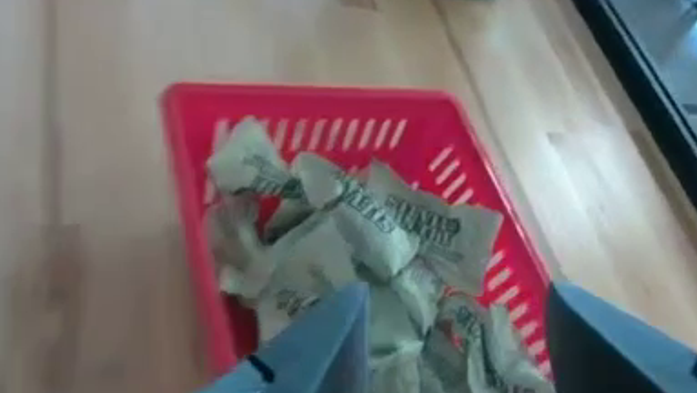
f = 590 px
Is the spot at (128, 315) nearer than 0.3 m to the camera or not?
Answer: Yes.
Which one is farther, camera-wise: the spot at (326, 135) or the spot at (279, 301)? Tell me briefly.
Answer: The spot at (326, 135), by depth.
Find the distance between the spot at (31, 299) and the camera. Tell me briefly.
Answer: Looks like 0.195 m.
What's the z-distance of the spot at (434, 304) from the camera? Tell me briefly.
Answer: Depth: 0.200 m.
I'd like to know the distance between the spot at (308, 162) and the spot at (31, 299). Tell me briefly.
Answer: approx 0.096 m
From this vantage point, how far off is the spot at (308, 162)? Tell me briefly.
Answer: Approximately 0.209 m.
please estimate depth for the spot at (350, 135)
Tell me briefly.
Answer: Around 0.228 m.
